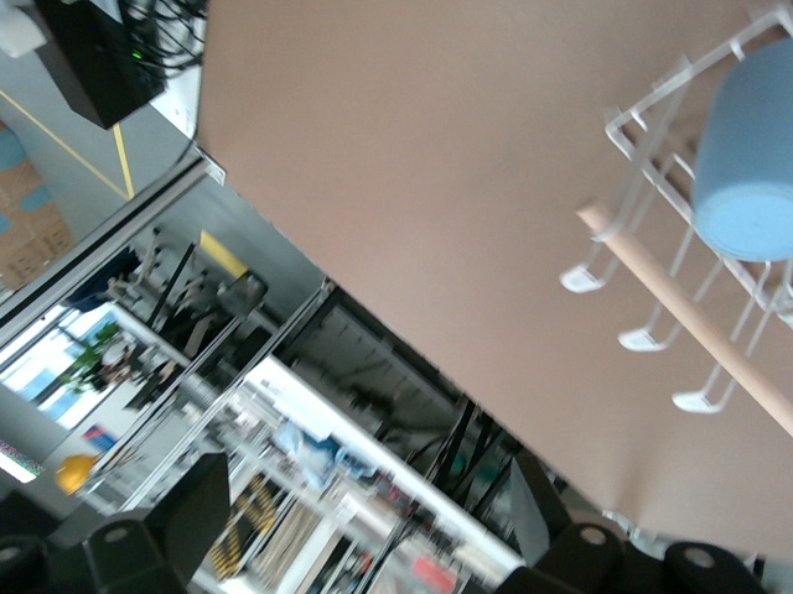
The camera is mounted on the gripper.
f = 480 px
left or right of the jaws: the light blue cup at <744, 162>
Right for the light blue cup at <744, 162>.
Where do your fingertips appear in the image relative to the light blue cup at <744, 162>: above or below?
The fingertips appear below the light blue cup at <744, 162> in the image.
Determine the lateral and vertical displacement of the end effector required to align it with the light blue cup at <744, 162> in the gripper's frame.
The gripper should go 17.2 centimetres to the right and 12.2 centimetres up.
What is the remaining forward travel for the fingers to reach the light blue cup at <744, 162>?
It's 7.2 centimetres.
